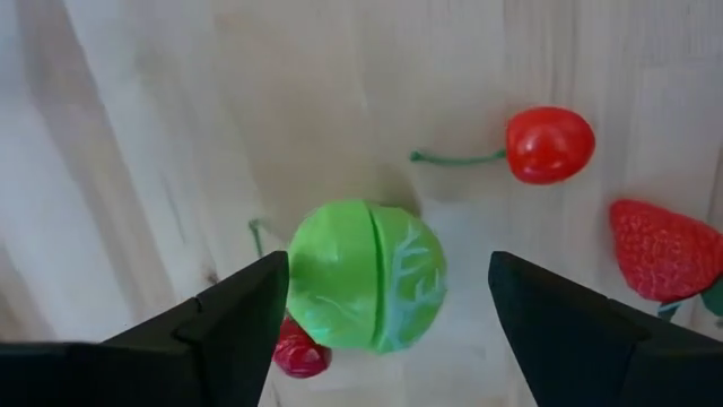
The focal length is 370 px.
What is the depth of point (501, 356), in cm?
15.7
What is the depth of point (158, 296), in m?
0.14
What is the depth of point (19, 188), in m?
0.13
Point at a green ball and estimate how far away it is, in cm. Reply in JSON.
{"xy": [367, 288], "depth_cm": 10.0}
